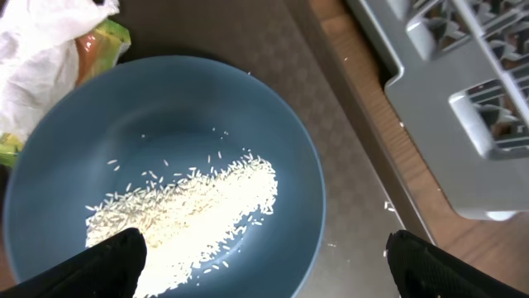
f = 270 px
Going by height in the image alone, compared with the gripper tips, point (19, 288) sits lower.
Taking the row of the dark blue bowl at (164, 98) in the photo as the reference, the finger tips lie below it.
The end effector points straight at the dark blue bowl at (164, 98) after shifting 8.0 centimeters to the left and 1.5 centimeters up.
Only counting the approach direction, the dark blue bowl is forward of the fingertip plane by 13.8 centimeters.
